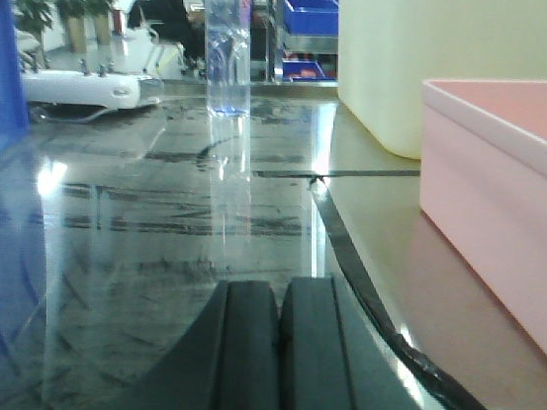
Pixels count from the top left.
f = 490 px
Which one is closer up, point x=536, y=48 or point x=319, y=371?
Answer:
Point x=319, y=371.
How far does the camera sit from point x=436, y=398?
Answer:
22.3 cm.
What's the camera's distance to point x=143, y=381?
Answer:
7.5 cm.
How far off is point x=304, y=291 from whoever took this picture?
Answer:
9.8 cm.
